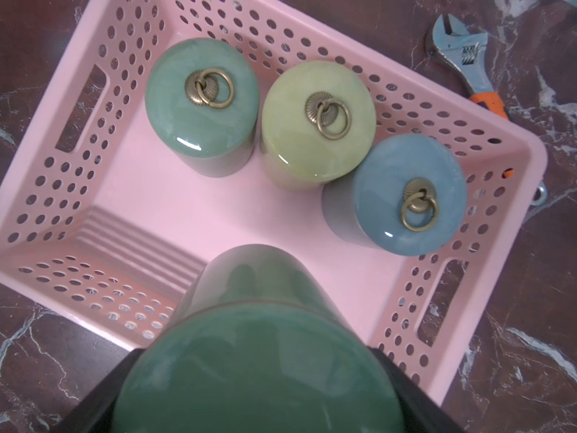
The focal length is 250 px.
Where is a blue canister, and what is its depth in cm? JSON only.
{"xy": [408, 196], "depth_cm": 16.3}
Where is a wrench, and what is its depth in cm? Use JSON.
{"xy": [466, 57], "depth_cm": 25.3}
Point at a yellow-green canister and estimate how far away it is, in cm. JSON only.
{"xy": [318, 119], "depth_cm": 15.8}
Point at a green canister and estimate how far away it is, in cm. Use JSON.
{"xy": [201, 100], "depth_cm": 16.3}
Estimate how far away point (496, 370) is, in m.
0.259
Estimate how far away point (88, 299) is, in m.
0.192
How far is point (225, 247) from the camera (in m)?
0.257
